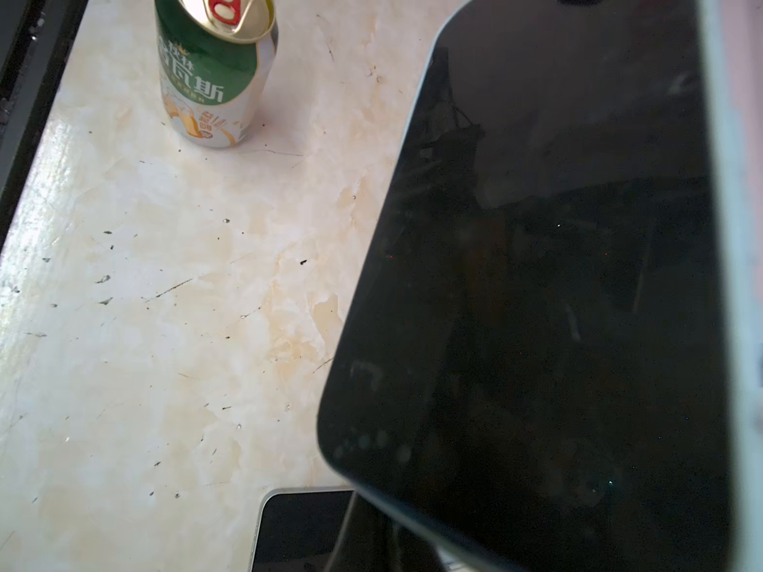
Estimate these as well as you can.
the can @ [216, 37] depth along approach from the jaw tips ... 5.9 inches
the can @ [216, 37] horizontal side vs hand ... left
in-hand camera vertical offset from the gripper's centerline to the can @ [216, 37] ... up 4.7 inches
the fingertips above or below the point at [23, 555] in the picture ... above
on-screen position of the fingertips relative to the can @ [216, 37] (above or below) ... below
